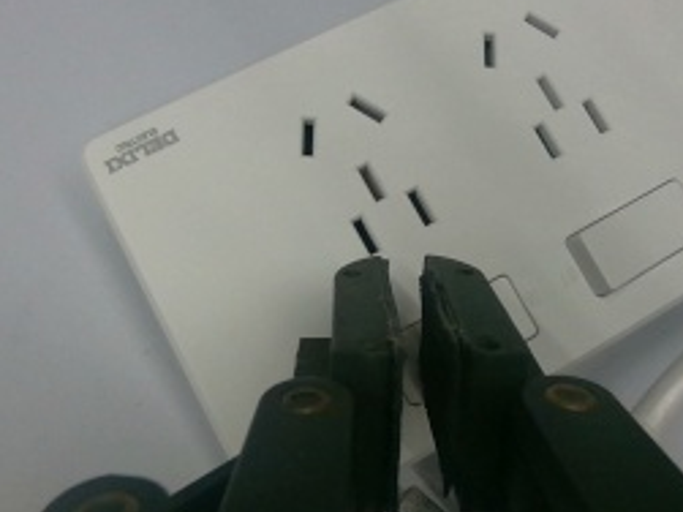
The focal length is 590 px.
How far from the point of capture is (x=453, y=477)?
7.7cm

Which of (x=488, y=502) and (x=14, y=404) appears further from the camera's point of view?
(x=14, y=404)

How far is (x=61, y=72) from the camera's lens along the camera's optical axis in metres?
0.145

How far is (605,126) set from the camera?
0.124 meters

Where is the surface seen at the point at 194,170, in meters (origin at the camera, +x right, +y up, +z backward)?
(-0.029, 0.017, -0.118)

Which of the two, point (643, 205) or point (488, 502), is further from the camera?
point (643, 205)

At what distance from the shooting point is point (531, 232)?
0.388 ft

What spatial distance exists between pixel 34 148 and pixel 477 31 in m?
0.105

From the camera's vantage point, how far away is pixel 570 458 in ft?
0.192

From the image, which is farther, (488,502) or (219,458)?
(219,458)

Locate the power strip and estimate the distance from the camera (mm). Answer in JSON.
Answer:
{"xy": [540, 80], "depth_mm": 126}

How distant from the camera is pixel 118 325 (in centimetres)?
13.3

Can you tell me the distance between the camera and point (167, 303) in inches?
4.40

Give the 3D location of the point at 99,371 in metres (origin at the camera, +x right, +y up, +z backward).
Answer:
(-0.053, -0.026, -0.131)

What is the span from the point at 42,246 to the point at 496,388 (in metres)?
0.110

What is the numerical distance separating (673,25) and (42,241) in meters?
0.150

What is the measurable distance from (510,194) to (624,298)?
31 mm

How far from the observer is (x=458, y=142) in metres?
0.122
